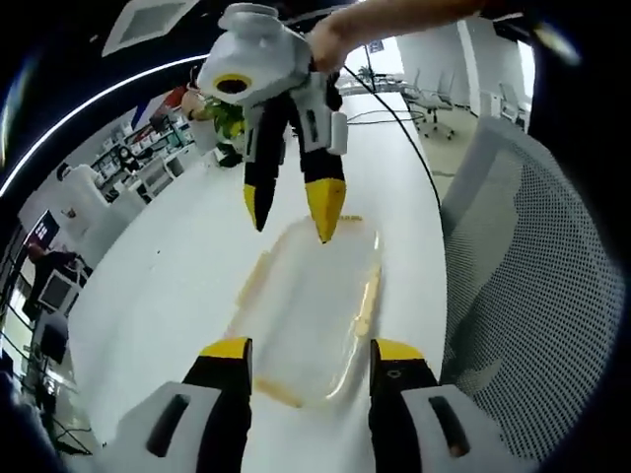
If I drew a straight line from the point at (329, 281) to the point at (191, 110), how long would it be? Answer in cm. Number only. 166.8
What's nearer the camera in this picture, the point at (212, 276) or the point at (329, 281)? point at (329, 281)
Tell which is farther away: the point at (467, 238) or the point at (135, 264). point at (135, 264)
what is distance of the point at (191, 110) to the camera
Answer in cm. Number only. 115.0
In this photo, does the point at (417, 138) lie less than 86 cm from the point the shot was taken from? Yep
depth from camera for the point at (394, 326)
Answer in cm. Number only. 19.3
